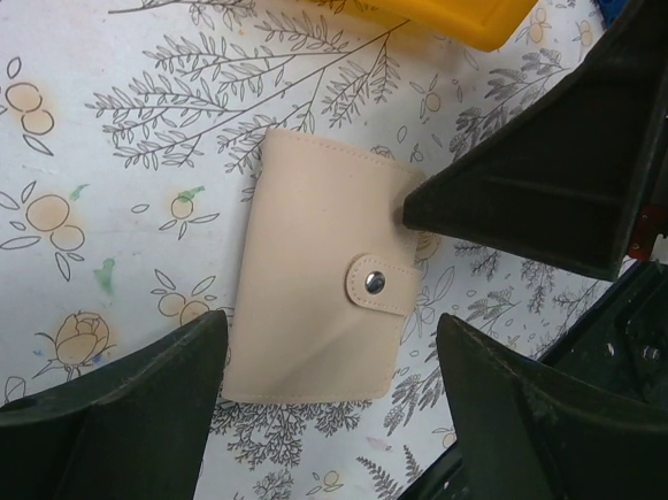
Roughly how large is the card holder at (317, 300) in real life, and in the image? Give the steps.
True size: about 10.6 cm
Edges: (309, 404), (351, 146)
Size in pixels = sqrt((351 - 309)^2 + (404 - 146)^2) = 261 px
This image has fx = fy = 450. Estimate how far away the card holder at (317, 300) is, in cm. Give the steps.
Depth = focal length * true size / size in pixels = 450 * 10.6 / 261 = 18.3 cm
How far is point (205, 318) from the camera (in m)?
0.134
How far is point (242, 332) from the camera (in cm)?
16.9
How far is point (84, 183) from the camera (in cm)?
15.2
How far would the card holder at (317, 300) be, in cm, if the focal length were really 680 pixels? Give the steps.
Depth = focal length * true size / size in pixels = 680 * 10.6 / 261 = 27.6 cm
